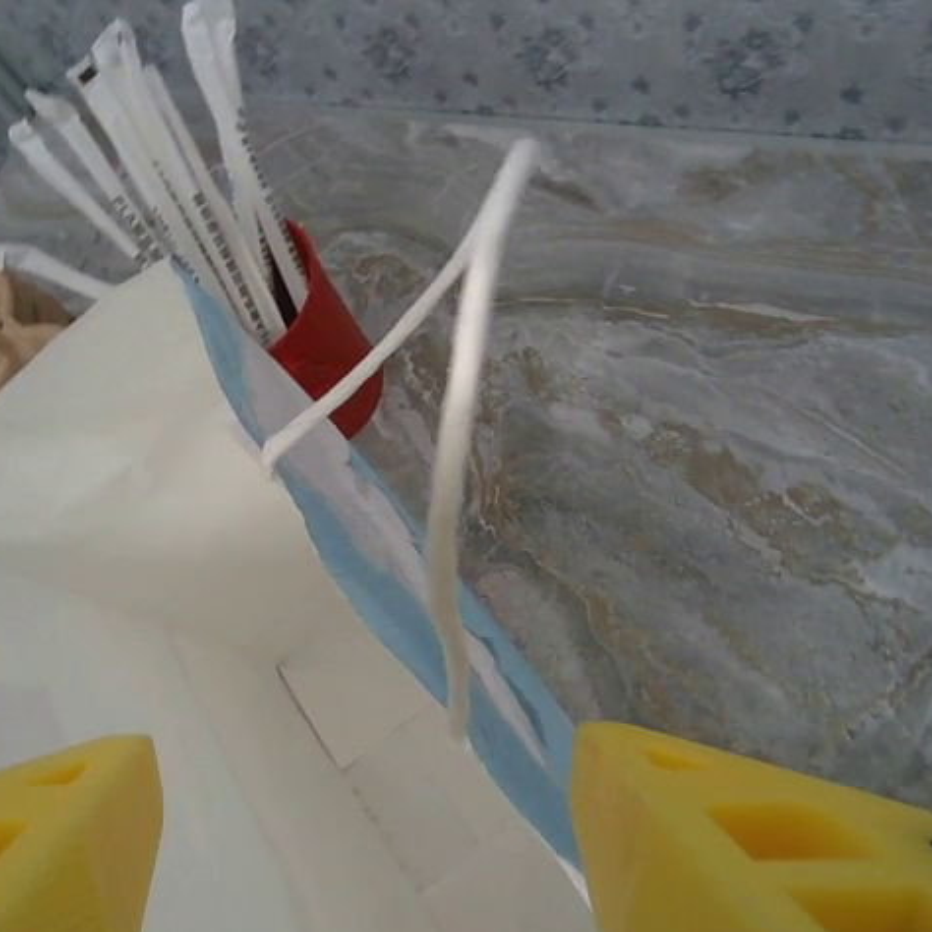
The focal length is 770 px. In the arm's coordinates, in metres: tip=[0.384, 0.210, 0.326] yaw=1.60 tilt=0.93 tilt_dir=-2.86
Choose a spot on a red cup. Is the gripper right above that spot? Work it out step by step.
Red cup: pixel (323, 343)
Going straight down, the gripper lands at: (579, 817)
Gap right in the picture: about -0.089 m
Gap up in the picture: about 0.227 m
Picture right, in the arm's axes = (cos(yaw), sin(yaw)) = (cos(1.60), sin(1.60)) = (-0.029, 1.000)
Picture up, in the arm's axes = (-sin(yaw), cos(yaw)) = (-1.000, -0.029)
Move = gap right * picture right + gap up * picture up = -0.089 * (-0.029, 1.000) + 0.227 * (-1.000, -0.029) = (-0.224, -0.096) m
Goal = tip + move = (0.384, 0.210) + (-0.224, -0.096) = (0.160, 0.114) m
Distance to move = sqrt((-0.224)^2 + (-0.096)^2) = 0.244 m
Lined up (within 0.02 m)? 0.244 >= 0.02, so no
